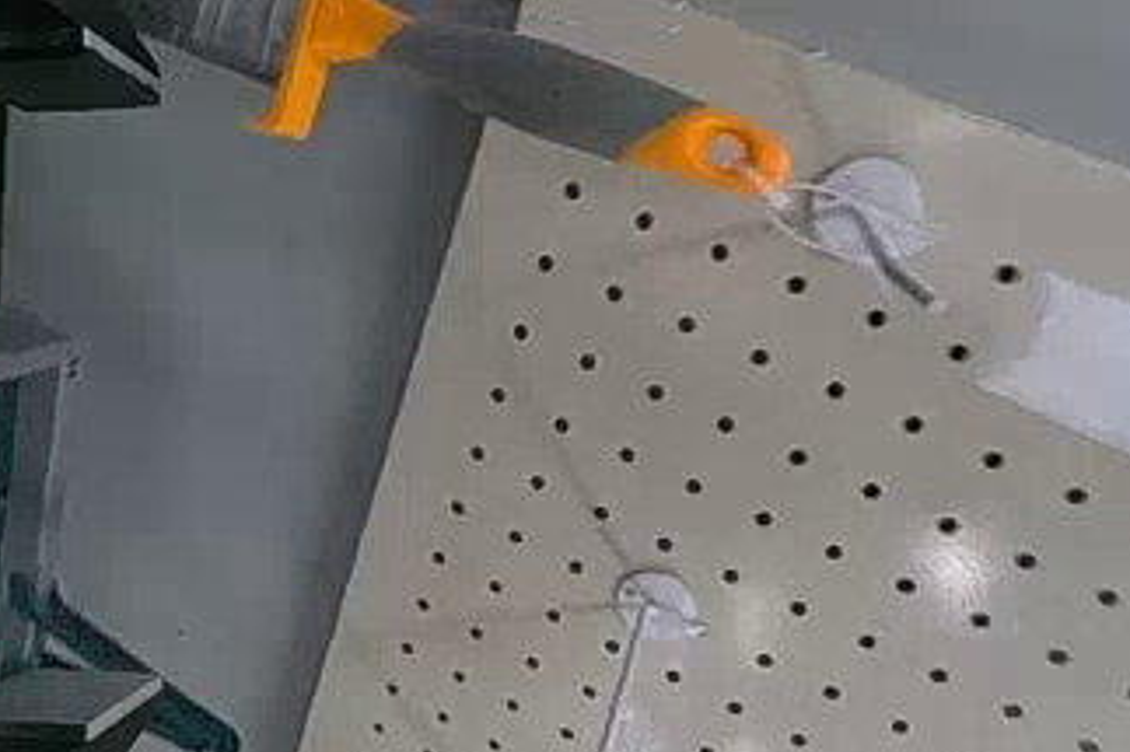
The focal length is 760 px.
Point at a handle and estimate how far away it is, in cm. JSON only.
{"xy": [575, 99], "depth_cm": 16.0}
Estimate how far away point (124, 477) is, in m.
0.432
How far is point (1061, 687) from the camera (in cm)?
27.7
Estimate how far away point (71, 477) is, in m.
0.447
